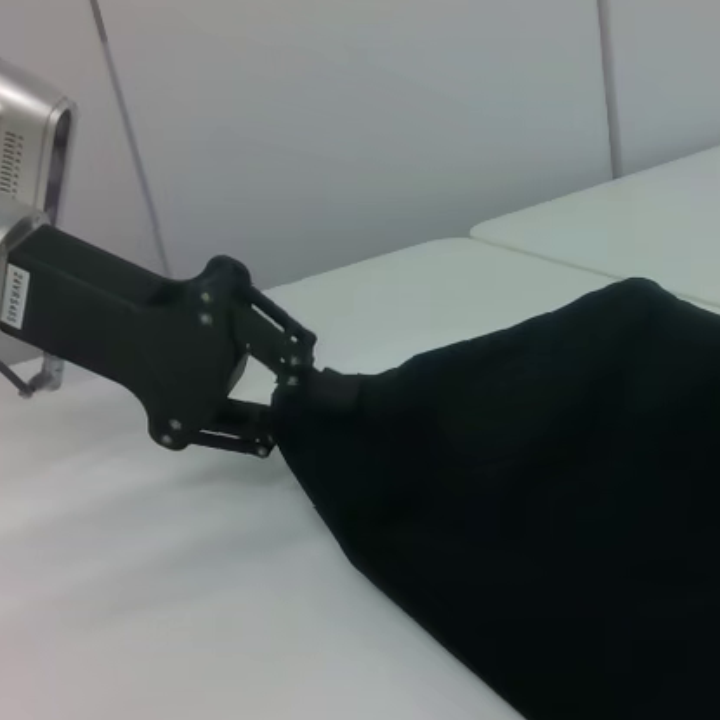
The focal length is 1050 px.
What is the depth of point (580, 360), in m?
0.543
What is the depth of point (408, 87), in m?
0.858
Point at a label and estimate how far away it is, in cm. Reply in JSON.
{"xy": [14, 297], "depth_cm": 45.0}
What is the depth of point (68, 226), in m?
0.780
